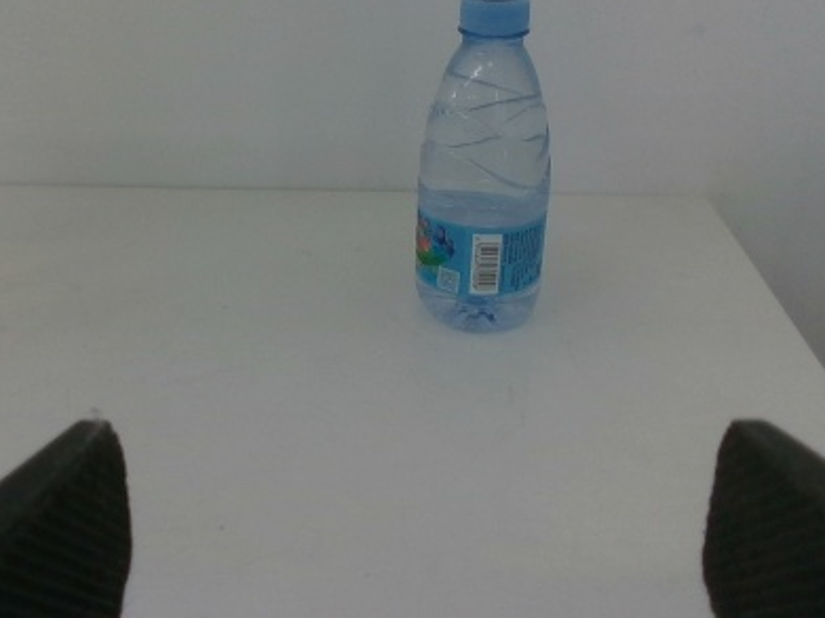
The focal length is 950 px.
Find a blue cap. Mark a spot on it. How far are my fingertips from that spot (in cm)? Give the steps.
Where the fingertips would meet: pixel (414, 500), depth ≈ 11.9 cm
Blue cap: pixel (492, 9), depth ≈ 42.2 cm
Ahead = object depth − fingertip depth = 42.2 − 11.9 = 30.3 cm
Right of the fingertips ≈ 5.4 cm
Down from the fingertips ≈ -13.6 cm
Distance = √(ahead² + right² + down²) = √(30.3² + 5.4² + (-13.6)²) = 33.6 cm
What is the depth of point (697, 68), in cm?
60.1
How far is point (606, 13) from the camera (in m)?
0.59
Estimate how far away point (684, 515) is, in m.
0.37
